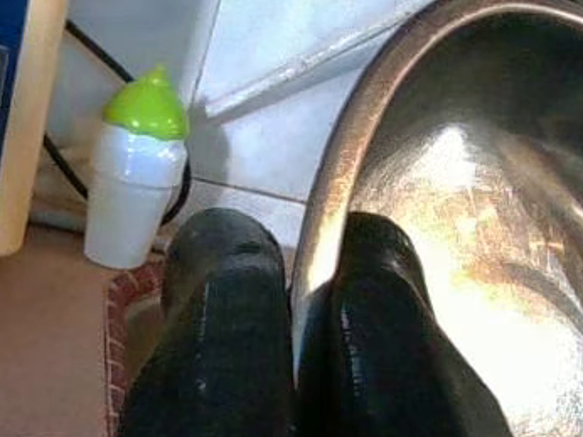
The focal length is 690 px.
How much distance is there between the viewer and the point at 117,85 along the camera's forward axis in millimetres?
444

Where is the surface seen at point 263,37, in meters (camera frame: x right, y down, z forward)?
(-0.019, -0.125, 0.471)

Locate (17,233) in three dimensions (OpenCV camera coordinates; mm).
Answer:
(-130, 7, 313)

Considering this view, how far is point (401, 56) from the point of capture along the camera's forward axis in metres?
0.104

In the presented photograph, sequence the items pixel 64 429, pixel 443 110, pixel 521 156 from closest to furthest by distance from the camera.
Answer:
1. pixel 443 110
2. pixel 521 156
3. pixel 64 429

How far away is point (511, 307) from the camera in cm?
17.1

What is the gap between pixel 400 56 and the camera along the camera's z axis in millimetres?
103

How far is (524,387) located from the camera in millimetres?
167

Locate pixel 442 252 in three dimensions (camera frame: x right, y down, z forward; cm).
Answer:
(3.4, 0.8, 15.8)

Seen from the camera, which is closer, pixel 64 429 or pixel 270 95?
pixel 64 429

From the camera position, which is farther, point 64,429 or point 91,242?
point 91,242

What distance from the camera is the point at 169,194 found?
1.266 feet

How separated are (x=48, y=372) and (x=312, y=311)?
229mm

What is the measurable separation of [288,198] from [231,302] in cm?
44.2

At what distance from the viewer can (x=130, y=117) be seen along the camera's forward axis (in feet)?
1.175

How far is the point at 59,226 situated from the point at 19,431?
189mm

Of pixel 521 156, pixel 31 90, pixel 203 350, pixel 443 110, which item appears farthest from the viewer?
pixel 31 90

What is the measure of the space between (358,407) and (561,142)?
0.469 feet

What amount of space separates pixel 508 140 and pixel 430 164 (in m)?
0.031

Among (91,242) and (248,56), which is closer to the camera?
(91,242)

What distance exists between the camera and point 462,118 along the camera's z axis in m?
0.162

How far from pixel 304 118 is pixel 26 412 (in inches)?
12.21

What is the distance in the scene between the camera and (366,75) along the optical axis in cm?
10.0
